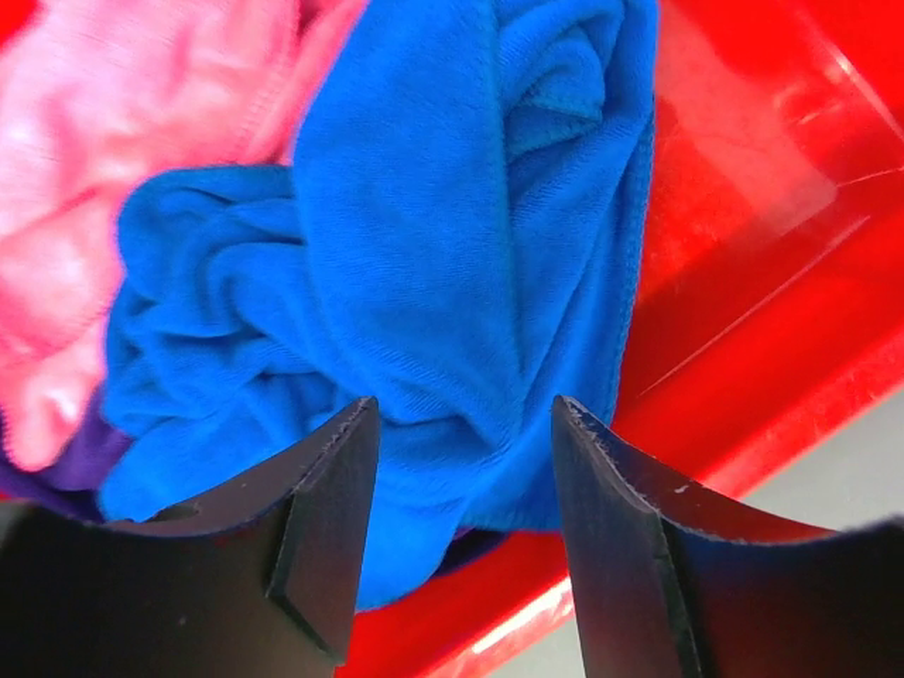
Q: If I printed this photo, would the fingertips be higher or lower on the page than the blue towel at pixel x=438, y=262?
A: Lower
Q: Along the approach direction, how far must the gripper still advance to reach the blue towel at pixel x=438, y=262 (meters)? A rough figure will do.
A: Roughly 0.06m
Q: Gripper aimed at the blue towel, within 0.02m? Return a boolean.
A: True
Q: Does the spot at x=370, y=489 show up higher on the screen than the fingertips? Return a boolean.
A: False
